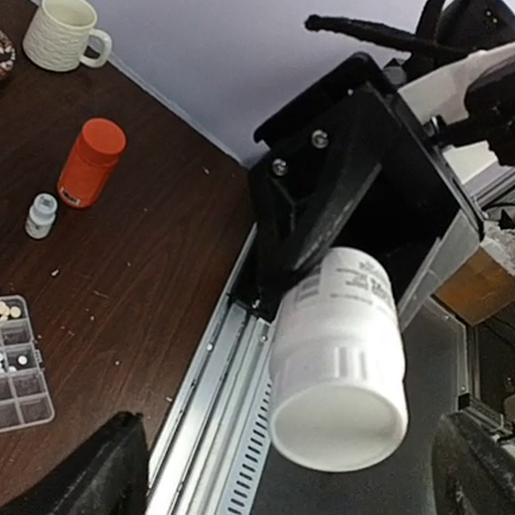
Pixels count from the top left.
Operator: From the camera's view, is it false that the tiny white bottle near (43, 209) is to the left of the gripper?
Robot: no
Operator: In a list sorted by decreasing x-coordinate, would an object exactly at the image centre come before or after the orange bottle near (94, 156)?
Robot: before
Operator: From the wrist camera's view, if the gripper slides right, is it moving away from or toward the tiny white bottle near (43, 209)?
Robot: away from
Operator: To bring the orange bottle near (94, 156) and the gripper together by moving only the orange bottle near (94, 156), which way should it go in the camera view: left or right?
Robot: right
